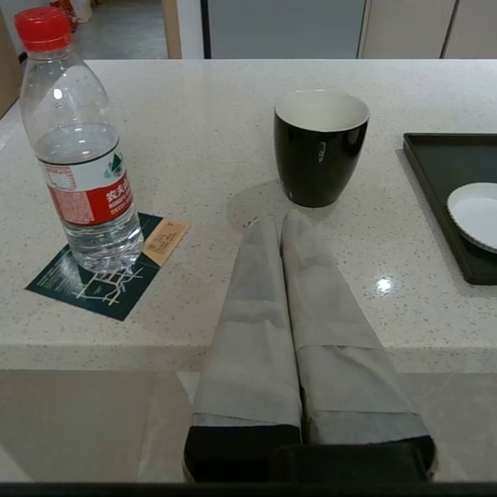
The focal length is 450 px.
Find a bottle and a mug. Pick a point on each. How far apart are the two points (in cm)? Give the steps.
Bottle: at (63, 97), depth ~ 29.8 cm
Mug: at (321, 116), depth ~ 47.0 cm
Offset across the image ~ 20.7 cm
Depth offset = 47.0 - 29.8 = 17.2 cm
Straight-line distance = sqrt(offset across the image**2 + depth offset**2) = sqrt(20.7**2 + 17.2**2) = 26.9 cm
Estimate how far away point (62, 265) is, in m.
0.403
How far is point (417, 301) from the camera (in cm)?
37.8
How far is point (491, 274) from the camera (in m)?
0.389
